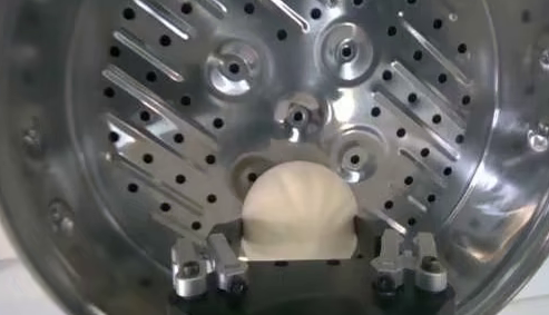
How far is the surface at 278,96 located from the surface at 20,112? (Unit: m) Leave out the unit.
=> 0.136
How far is the surface at 45,166 located from the surface at 170,194? (Unit: m) Leave out the unit.
=> 0.074
How far is the surface at 78,202 located from the surface at 25,274? (Unit: m) Leave out the unit.
=> 0.278
